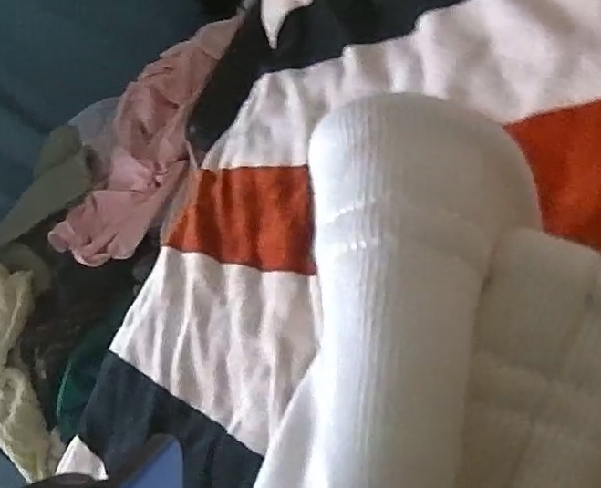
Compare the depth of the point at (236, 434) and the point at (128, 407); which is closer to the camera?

the point at (236, 434)

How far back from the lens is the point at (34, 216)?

145.7 centimeters

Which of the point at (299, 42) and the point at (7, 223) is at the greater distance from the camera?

the point at (7, 223)

